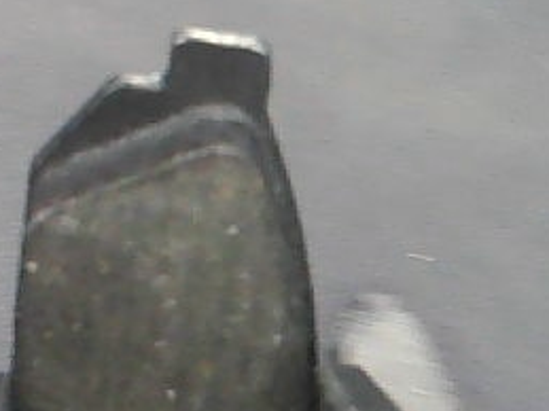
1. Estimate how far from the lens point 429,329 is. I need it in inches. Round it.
14
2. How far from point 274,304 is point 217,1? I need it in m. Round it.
0.29
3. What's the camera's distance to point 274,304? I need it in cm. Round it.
11
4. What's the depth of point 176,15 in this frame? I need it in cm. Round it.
37
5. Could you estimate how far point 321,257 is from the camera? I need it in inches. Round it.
14
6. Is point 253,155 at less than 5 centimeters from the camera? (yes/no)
no
